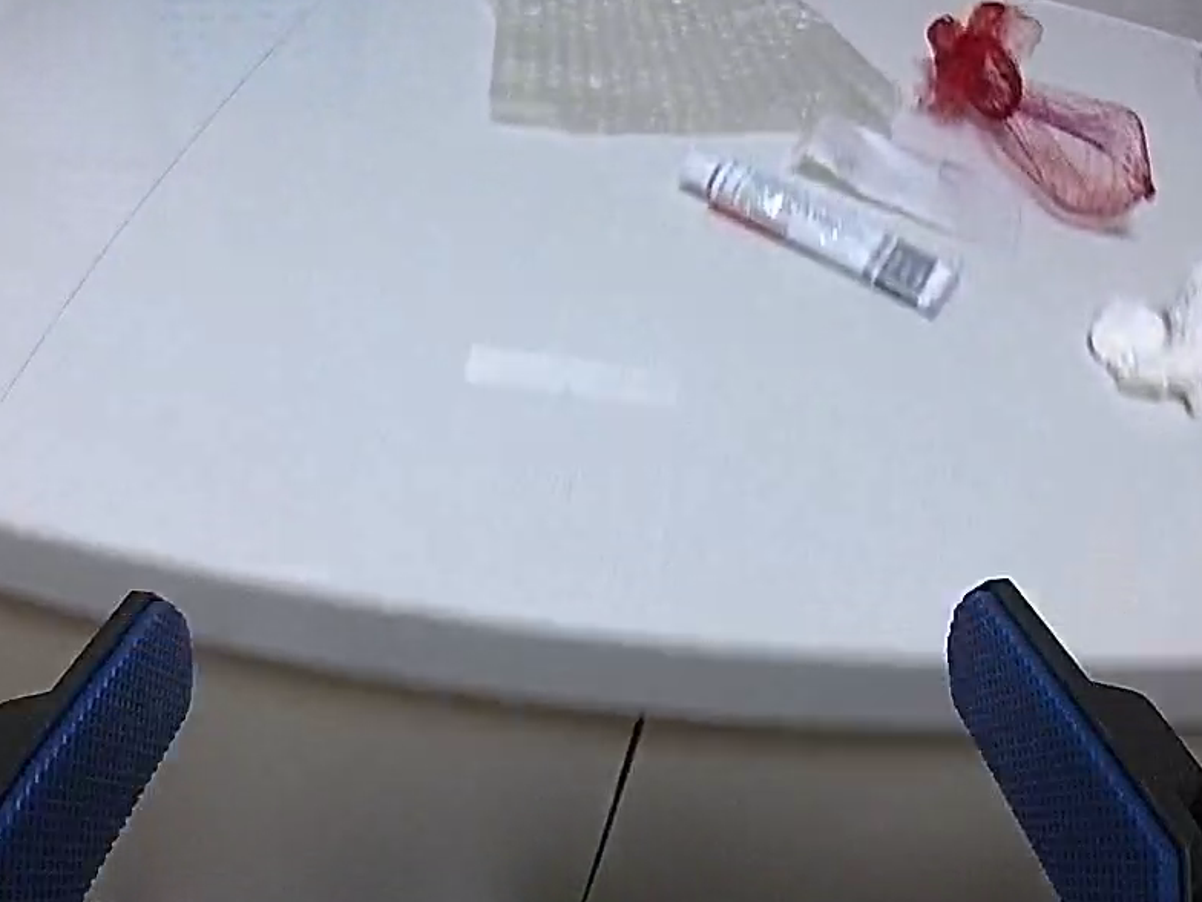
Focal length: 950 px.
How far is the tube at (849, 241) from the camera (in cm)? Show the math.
Actual size ≈ 11.0 cm
Opposite edges: (687, 159), (950, 292)
Size in pixels = √((950 - 687)² + (292 - 159)²) = 295 px
Depth = focal length × actual size / size in pixels = 950 × 11.0 / 295 = 35.4 cm
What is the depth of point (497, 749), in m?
0.297
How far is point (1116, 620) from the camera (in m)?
0.217
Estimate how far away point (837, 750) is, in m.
0.275
